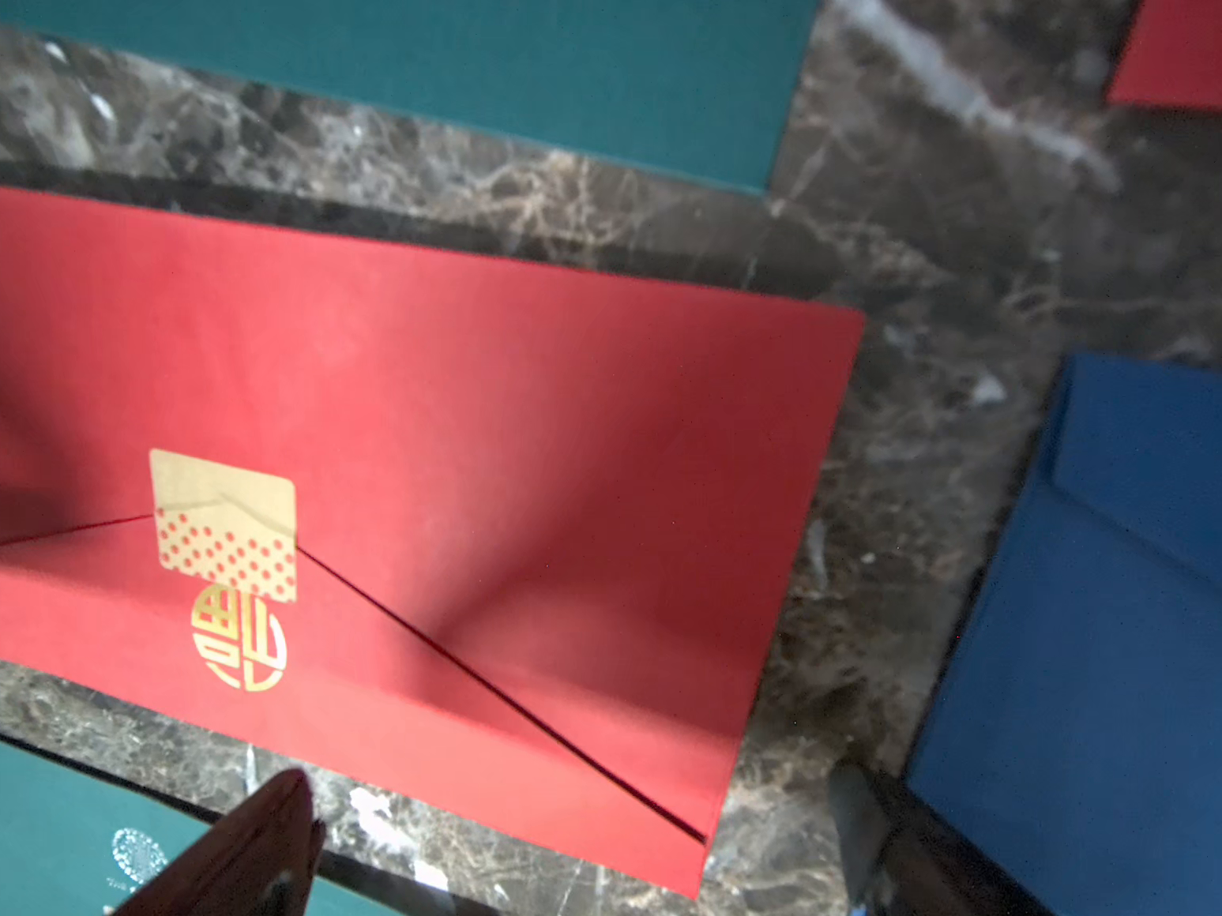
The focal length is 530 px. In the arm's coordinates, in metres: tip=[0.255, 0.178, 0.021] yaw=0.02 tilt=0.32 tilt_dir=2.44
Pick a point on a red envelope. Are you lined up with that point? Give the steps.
Red envelope: at (547, 442)
Where the gripper would land: (590, 751)
Offset right in the picture ≈ -0.007 m
Offset up in the picture ≈ 0.057 m
Picture right, in the arm's axes = (cos(yaw), sin(yaw)) = (cos(0.02), sin(0.02)) = (1.000, 0.020)
Picture up, in the arm's axes = (-sin(yaw), cos(yaw)) = (-0.020, 1.000)
Move = offset right * picture right + offset up * picture up = -0.007 * (1.000, 0.020) + 0.057 * (-0.020, 1.000) = (-0.008, 0.057) m
Target = tip + move = (0.255, 0.178) + (-0.008, 0.057) = (0.247, 0.235) m
Distance to move = sqrt((-0.008)^2 + 0.057^2) = 0.058 m
Lined up (within 0.02 m)? 0.058 >= 0.02, so no
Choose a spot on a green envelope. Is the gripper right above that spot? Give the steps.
Green envelope: at (658, 84)
Where the gripper would land: (590, 751)
Offset right in the picture ≈ 0.009 m
Offset up in the picture ≈ 0.106 m
Picture right, in the arm's axes = (cos(yaw), sin(yaw)) = (cos(0.02), sin(0.02)) = (1.000, 0.020)
Picture up, in the arm's axes = (-sin(yaw), cos(yaw)) = (-0.020, 1.000)
Move = offset right * picture right + offset up * picture up = 0.009 * (1.000, 0.020) + 0.106 * (-0.020, 1.000) = (0.007, 0.106) m
Target = tip + move = (0.255, 0.178) + (0.007, 0.106) = (0.262, 0.284) m
Distance to move = sqrt(0.007^2 + 0.106^2) = 0.106 m
Lined up (within 0.02 m)? 0.106 >= 0.02, so no
